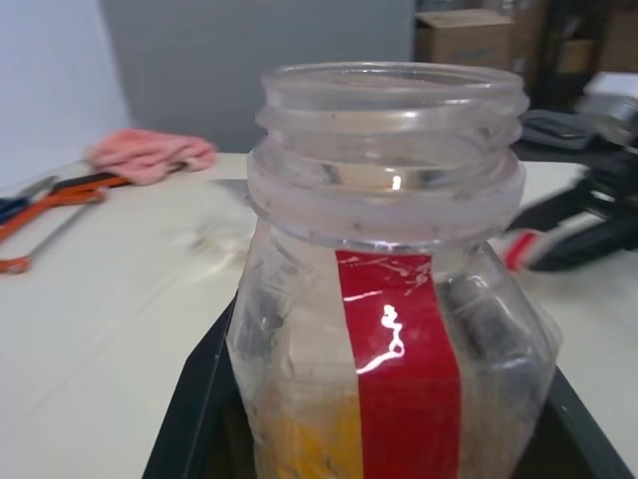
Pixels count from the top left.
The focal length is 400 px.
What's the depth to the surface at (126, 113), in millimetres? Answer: 841 millimetres
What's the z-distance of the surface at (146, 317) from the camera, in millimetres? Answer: 303 millimetres
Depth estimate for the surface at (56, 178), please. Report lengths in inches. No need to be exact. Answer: 25 inches
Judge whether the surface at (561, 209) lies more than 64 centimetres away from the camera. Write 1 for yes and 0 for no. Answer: 0
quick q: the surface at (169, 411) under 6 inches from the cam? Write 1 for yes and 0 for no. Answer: 1
